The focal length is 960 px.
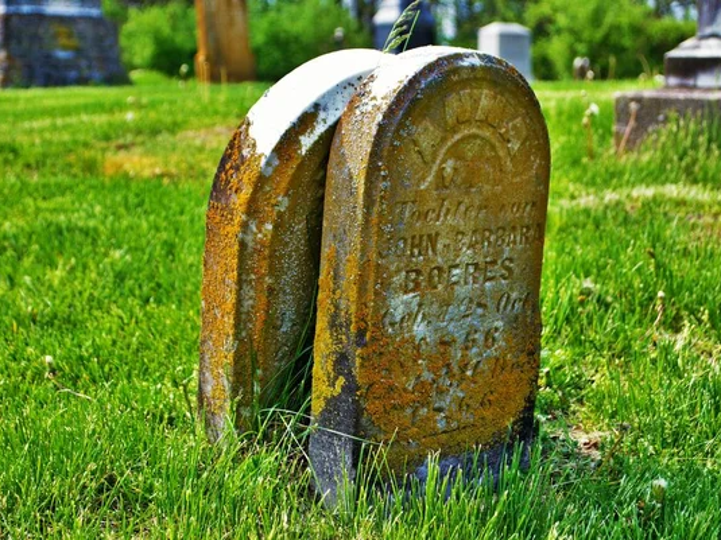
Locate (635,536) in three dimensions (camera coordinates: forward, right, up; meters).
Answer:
(2.09, 0.60, -0.58)

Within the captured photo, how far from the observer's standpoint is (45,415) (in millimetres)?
2601

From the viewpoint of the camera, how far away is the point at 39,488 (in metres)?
2.17

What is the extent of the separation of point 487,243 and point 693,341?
132cm

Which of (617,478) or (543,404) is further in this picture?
(543,404)

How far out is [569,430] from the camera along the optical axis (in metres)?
2.86

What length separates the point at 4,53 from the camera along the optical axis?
15075mm

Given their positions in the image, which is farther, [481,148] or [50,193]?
[50,193]

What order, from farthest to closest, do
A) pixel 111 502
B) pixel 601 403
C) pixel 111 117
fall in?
1. pixel 111 117
2. pixel 601 403
3. pixel 111 502

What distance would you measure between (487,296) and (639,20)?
1946 centimetres

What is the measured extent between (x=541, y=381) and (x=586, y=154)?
10.7ft

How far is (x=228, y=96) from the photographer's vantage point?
9.75 m

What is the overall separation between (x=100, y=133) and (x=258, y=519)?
585 centimetres

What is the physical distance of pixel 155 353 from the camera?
128 inches

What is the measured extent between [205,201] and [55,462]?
10.9 ft

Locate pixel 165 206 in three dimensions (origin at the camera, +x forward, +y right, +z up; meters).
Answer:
(5.34, -1.08, 0.35)

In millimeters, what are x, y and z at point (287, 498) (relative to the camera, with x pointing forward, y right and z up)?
(2292, -173, -546)

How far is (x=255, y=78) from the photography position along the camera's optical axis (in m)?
15.2

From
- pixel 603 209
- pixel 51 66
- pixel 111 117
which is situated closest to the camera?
pixel 603 209

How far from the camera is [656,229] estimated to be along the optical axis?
4172mm

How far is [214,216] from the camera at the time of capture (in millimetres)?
2326

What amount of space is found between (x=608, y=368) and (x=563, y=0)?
2007 cm

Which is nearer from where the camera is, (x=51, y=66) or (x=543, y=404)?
(x=543, y=404)
